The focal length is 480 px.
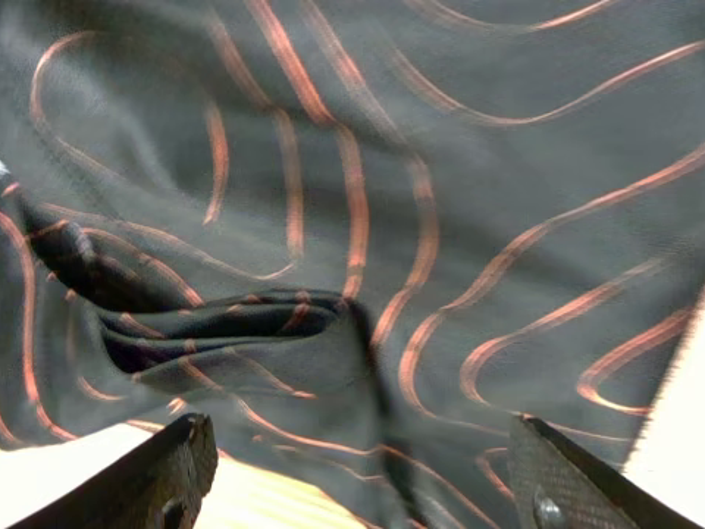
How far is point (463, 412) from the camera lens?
0.149 meters

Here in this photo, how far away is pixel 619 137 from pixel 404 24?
0.061 m

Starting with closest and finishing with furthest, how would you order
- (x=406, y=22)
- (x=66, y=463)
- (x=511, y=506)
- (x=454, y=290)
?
1. (x=406, y=22)
2. (x=454, y=290)
3. (x=511, y=506)
4. (x=66, y=463)

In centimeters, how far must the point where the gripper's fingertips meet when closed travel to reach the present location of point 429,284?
5.8

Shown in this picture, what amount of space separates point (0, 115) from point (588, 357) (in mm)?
188

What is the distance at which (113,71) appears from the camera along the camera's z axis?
0.131 m

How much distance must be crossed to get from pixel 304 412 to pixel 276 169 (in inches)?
3.18

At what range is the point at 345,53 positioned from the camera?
12.0cm

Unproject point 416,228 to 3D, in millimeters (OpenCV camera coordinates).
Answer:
(18, -10, 134)

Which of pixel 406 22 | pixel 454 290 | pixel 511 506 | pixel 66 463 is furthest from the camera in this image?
pixel 66 463

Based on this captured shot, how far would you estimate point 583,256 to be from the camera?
130 millimetres

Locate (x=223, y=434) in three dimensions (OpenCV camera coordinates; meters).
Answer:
(-0.046, 0.061, 0.172)

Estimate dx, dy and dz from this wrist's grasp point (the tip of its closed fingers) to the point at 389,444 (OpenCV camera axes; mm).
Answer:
(11, 27, 67)

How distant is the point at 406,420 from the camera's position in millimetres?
156

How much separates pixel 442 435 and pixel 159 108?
13.1 centimetres

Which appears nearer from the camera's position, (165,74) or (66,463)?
(165,74)

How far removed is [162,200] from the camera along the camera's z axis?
14.0cm

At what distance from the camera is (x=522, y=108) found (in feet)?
0.388

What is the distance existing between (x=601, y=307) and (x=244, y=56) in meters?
0.120

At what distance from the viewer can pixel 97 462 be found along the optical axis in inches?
7.63

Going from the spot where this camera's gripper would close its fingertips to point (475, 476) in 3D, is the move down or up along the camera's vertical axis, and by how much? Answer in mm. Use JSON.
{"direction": "down", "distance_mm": 37}

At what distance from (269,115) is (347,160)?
0.080 feet

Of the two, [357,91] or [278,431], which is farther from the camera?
[278,431]

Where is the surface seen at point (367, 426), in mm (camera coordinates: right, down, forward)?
(5, 54, 159)

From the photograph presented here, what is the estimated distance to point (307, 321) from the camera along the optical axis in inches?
5.89

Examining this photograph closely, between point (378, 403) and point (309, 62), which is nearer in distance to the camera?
point (309, 62)

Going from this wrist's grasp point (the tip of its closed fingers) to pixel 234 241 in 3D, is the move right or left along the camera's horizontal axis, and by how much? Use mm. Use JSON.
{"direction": "left", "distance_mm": 37}
